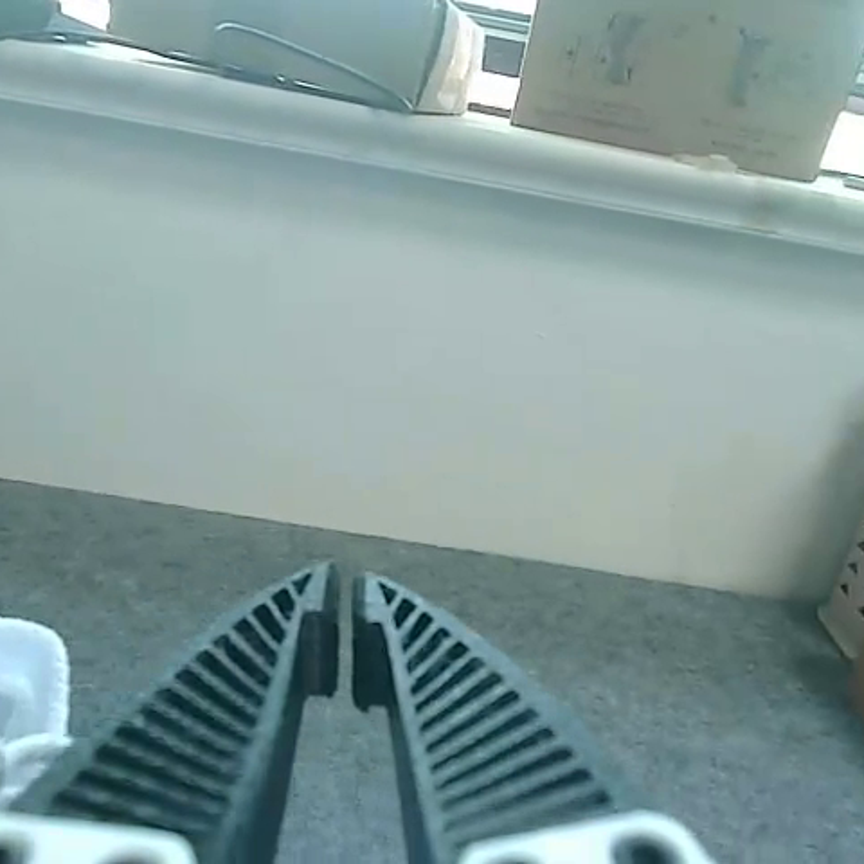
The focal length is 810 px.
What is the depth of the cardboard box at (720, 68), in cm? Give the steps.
Physical span: about 17.1 cm
Endpoints: (531, 33), (847, 92)
Span in the image = sqrt((847 - 531)^2 + (92 - 33)^2) = 321 px
Distance = focal length * physical span / span in the image = 810 * 17.1 / 321 = 43.1 cm
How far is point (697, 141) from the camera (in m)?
0.431
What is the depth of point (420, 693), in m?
0.100
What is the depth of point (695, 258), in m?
0.463
